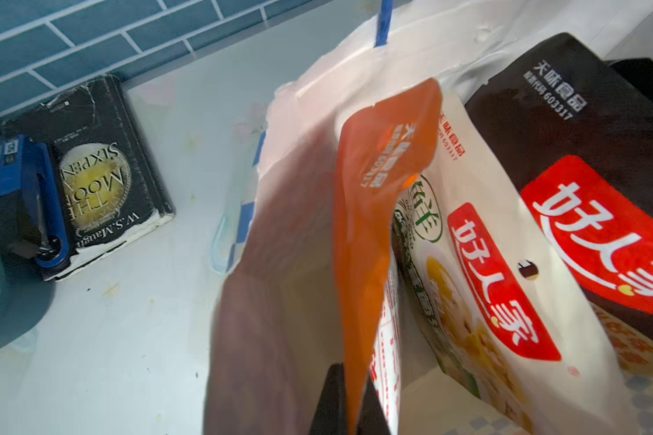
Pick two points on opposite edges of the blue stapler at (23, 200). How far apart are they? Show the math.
Actual size ≈ 13.7 cm
Opposite edges: (13, 137), (33, 257)
Size in pixels = √((33 − 13)² + (257 − 137)²) = 122 px
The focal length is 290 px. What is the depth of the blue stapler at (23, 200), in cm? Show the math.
Distance = focal length × actual size ÷ size in pixels = 290 × 13.7 ÷ 122 = 32.6 cm
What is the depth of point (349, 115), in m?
0.143
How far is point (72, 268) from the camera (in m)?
0.341
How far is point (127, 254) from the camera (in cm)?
35.6
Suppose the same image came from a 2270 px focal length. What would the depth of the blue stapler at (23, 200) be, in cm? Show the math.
Distance = focal length × actual size ÷ size in pixels = 2270 × 13.7 ÷ 122 = 254.9 cm
